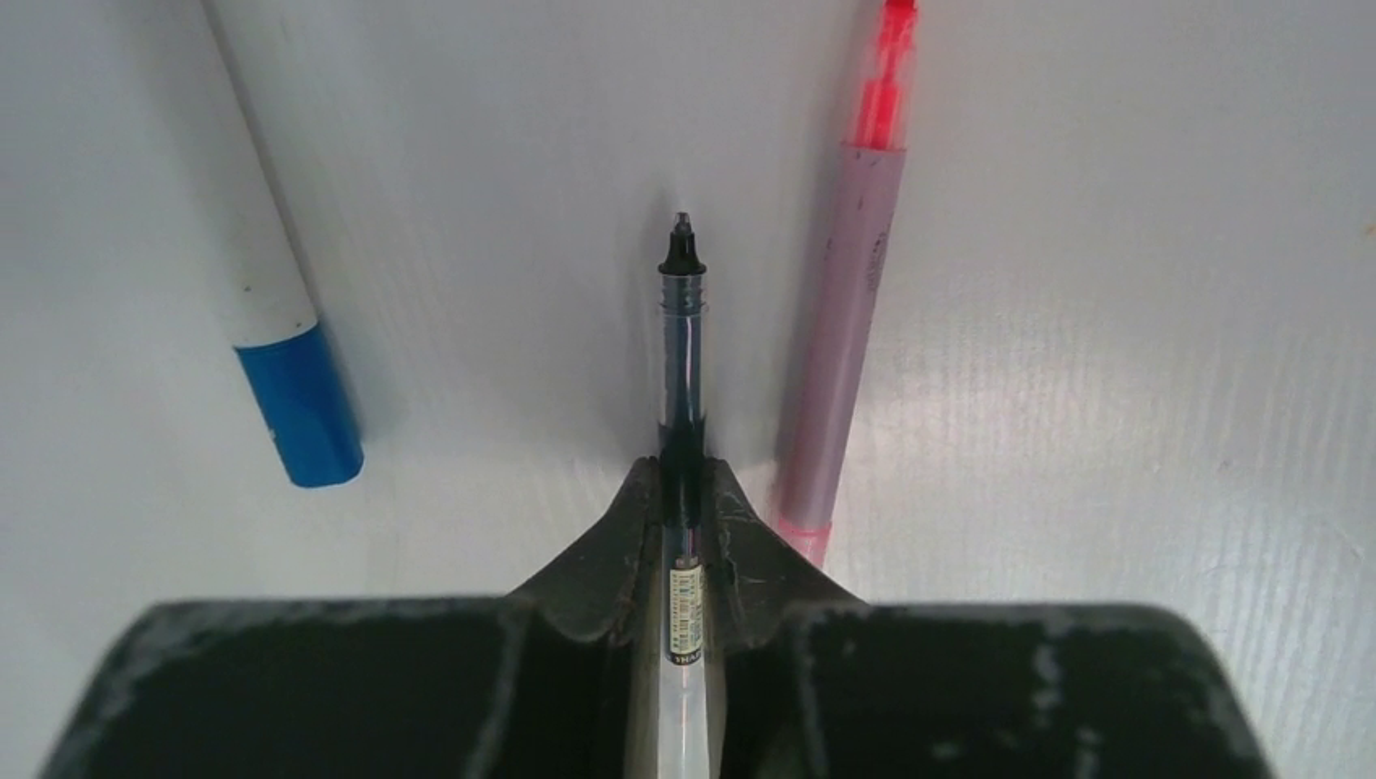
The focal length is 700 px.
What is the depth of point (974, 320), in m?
0.13
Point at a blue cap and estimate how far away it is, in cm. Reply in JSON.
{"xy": [289, 365], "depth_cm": 13.3}
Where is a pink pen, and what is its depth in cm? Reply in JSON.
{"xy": [872, 153], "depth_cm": 11.7}
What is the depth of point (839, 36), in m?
0.11
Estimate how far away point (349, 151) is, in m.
0.12
